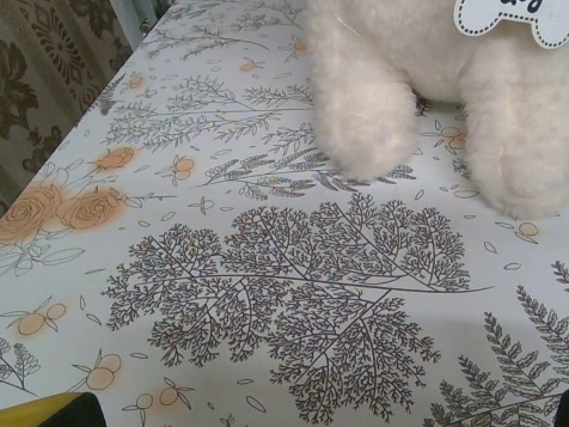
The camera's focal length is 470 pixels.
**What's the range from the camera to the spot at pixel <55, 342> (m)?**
0.197 metres

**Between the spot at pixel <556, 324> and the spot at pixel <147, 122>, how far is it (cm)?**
24.9 centimetres

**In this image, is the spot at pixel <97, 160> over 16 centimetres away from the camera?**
yes

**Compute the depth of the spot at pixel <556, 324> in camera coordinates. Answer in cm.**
15.9 centimetres

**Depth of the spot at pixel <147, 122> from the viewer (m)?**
0.299 metres

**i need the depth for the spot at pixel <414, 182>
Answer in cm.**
22.0 centimetres

